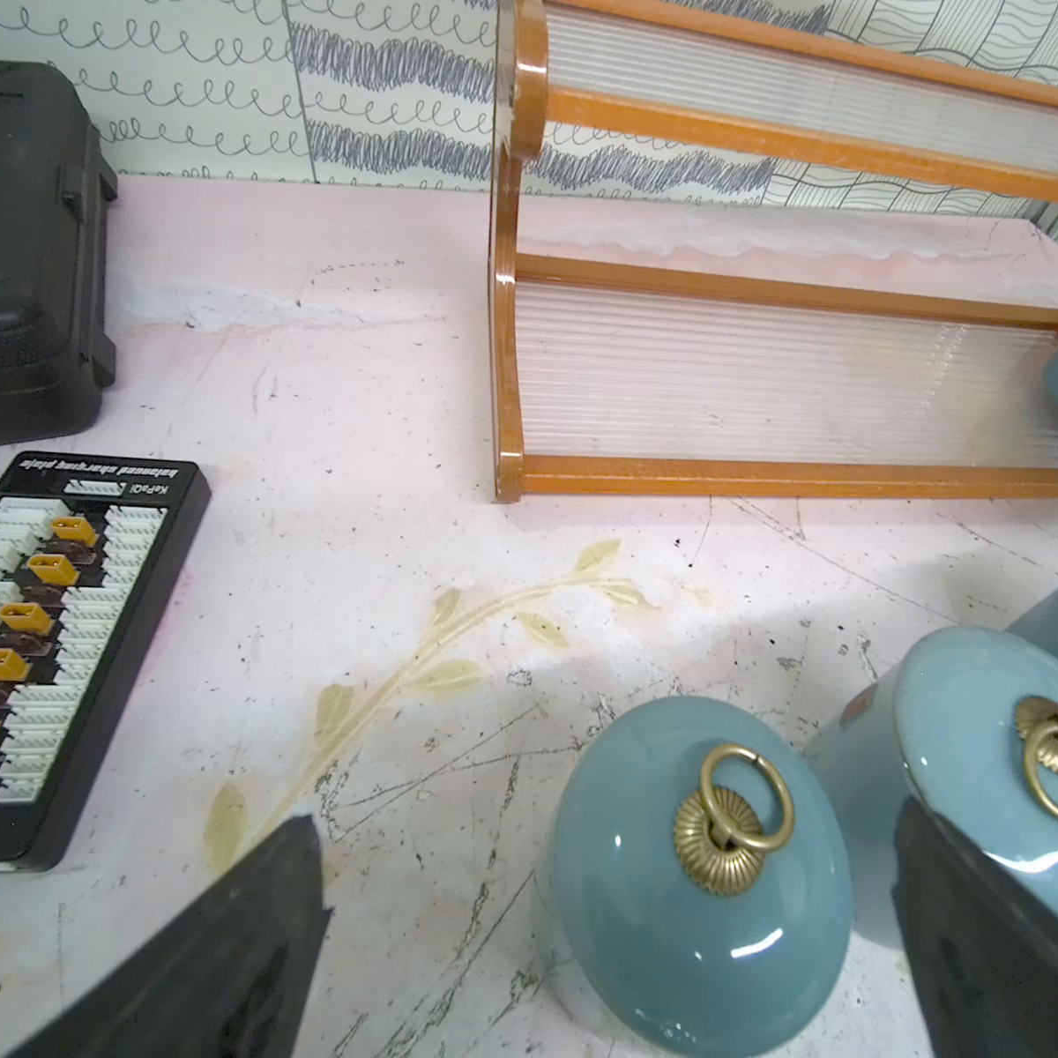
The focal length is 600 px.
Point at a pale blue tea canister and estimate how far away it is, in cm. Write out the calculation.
Location: (691, 879)
Edges: (547, 842), (850, 912)
Apparent size = sqrt((850 - 547)**2 + (912 - 842)**2) = 311 px
True size ~ 7.4 cm
Distance from the camera = focal length * true size / apparent size = 600 * 7.4 / 311 = 14.3 cm
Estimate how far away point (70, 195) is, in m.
0.288
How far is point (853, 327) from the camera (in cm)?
45.6
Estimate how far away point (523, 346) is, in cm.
36.8
